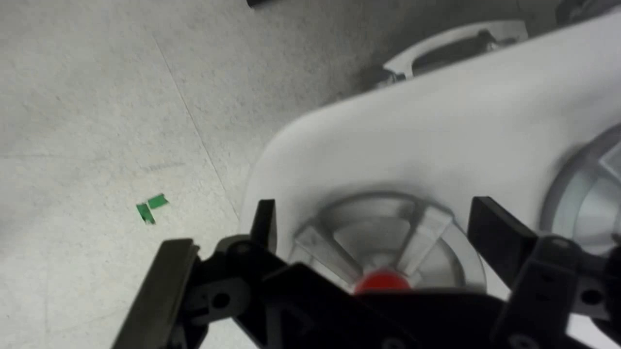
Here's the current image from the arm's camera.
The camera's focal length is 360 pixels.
How far is the grate at (x=371, y=206) from where the picture was taken in m? Use a full sentence.
The grate at (x=371, y=206) appears at a camera distance of 0.224 m.
in the picture how much farther away the spot at pixel (x=384, y=43) is than the bottle at (x=383, y=281)
(Unit: m) Use a full sentence.
With the bottle at (x=383, y=281) set to zero depth, the spot at pixel (x=384, y=43) sits at 0.416 m.
Can you tell how far the spot at pixel (x=150, y=107) is from the camera in m? Use a full sentence.
The camera is separated from the spot at pixel (x=150, y=107) by 0.713 m.
Camera-to-spot at pixel (x=315, y=112) range in m? Use a full sentence.
Along the camera's viewing axis, the spot at pixel (x=315, y=112) is 0.224 m out.
How far does the spot at pixel (x=332, y=190) lie from the point of view of this shot in m? Use a full sentence.
The distance from the camera to the spot at pixel (x=332, y=190) is 0.234 m.
How far off is the spot at pixel (x=437, y=87) from whoever took this picture in m? Use a full sentence.
Seen from the camera, the spot at pixel (x=437, y=87) lies at a depth of 0.209 m.
